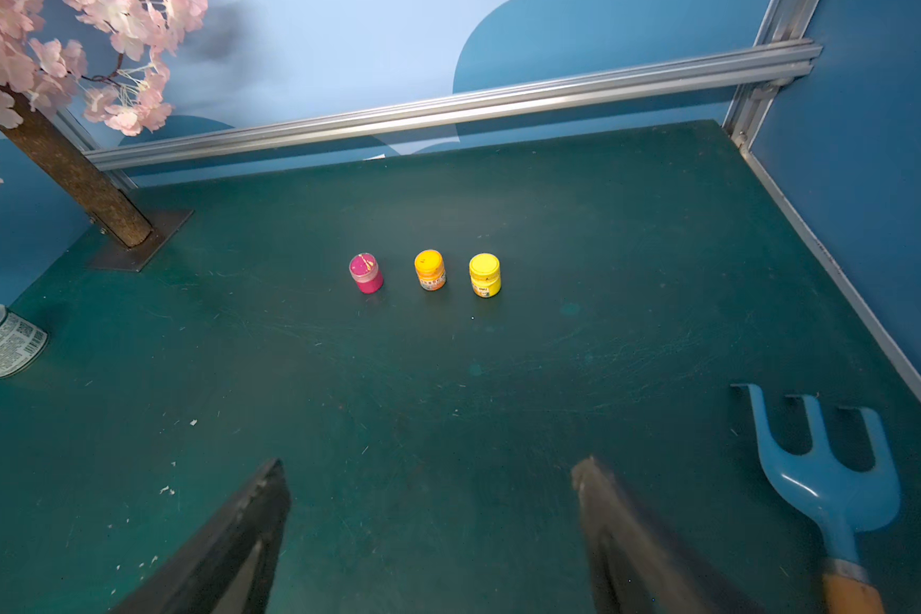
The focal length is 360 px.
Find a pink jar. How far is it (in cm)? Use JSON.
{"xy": [366, 272], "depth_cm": 43.0}
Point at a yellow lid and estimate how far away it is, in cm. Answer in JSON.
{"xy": [485, 268], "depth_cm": 39.1}
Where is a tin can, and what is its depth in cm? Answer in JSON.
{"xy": [10, 343], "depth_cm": 48.9}
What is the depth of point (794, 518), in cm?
24.1
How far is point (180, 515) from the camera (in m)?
0.330
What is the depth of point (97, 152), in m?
0.726
